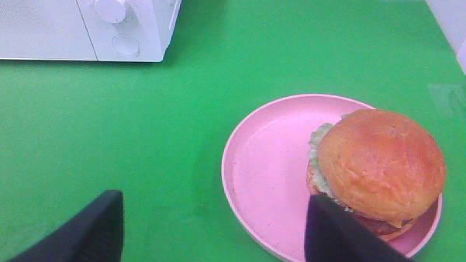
Fingers closer to the pink plate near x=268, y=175 or the burger? Answer in JSON.
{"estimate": "burger"}
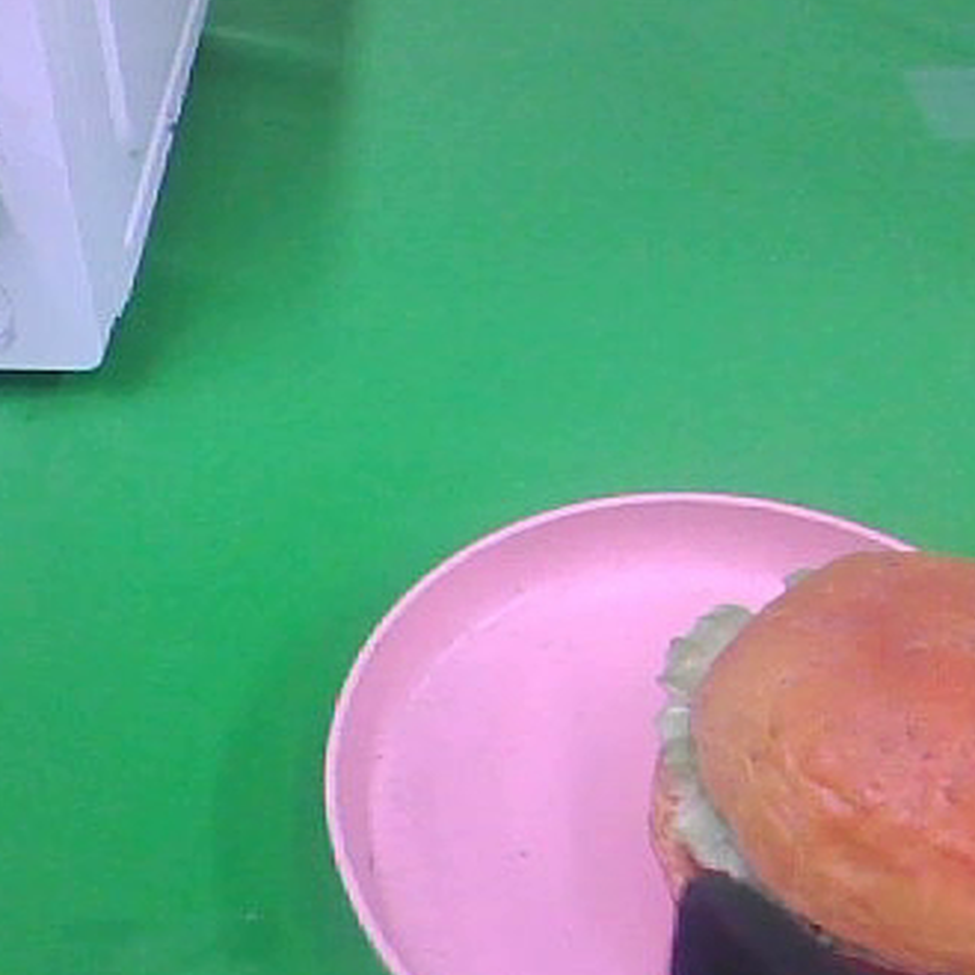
Fingers closer to the pink plate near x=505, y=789 or the burger? Answer in JSON.
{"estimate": "burger"}
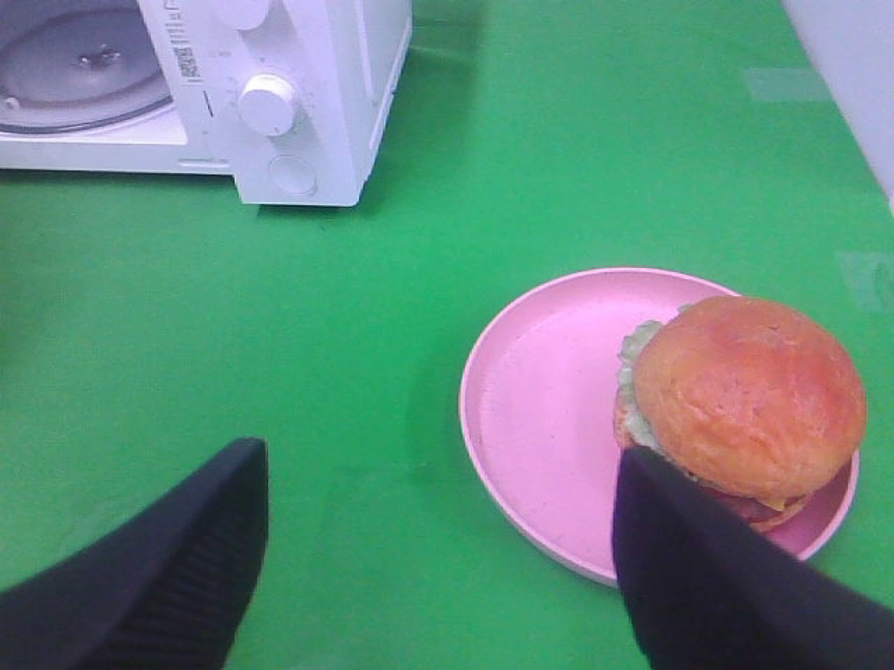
Fingers closer to the burger or the pink plate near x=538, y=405? Answer in JSON.
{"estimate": "burger"}
